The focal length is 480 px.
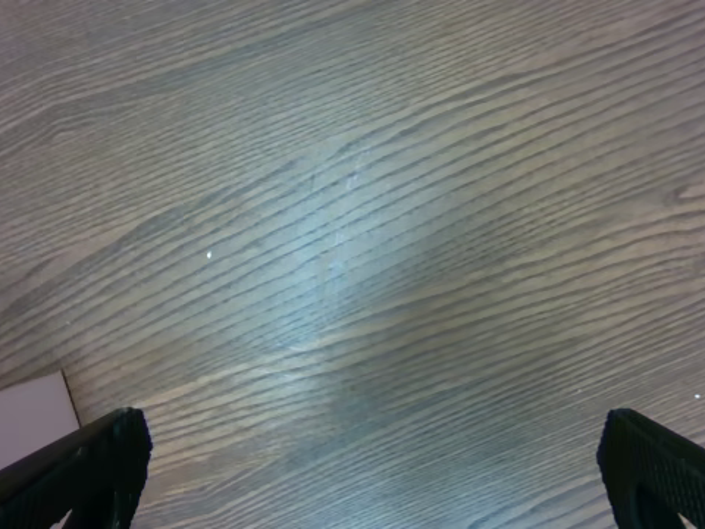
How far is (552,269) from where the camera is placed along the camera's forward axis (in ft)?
1.074

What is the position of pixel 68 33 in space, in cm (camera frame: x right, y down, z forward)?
(-20.4, -16.7, 34.6)

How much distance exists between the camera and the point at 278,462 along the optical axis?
1.107 feet

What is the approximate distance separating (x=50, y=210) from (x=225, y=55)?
16.8cm

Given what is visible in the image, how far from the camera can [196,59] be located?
13.43 inches

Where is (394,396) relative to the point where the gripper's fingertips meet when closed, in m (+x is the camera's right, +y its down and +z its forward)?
(0.027, 0.058, 0.238)

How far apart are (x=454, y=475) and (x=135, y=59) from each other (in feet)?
1.220

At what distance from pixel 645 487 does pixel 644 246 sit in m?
0.294

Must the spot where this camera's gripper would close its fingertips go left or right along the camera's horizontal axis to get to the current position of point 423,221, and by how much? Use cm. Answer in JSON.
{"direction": "right", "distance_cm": 4.7}

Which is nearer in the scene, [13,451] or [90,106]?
[13,451]

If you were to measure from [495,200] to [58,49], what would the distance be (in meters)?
0.332

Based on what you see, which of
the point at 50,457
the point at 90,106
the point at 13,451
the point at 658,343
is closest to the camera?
the point at 50,457

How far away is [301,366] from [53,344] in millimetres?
180

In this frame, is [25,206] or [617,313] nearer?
[617,313]

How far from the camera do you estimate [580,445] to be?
12.83 inches

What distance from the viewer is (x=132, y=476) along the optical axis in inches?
3.72

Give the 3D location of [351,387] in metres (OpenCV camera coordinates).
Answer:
(0.000, 0.086, 0.335)

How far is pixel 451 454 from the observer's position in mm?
331

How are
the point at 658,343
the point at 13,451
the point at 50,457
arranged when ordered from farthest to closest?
the point at 658,343 → the point at 13,451 → the point at 50,457

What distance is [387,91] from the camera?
0.334m

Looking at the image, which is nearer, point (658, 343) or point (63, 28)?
point (658, 343)

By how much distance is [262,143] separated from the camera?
33.9 centimetres

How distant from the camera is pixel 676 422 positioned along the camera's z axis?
1.058 ft

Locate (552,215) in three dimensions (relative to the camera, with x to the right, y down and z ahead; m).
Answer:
(0.140, -0.034, 0.327)

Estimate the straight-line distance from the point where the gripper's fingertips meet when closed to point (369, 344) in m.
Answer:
0.240

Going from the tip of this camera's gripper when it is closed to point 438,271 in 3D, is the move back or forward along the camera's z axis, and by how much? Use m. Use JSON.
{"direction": "forward", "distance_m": 0.237}

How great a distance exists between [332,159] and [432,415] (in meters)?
0.192
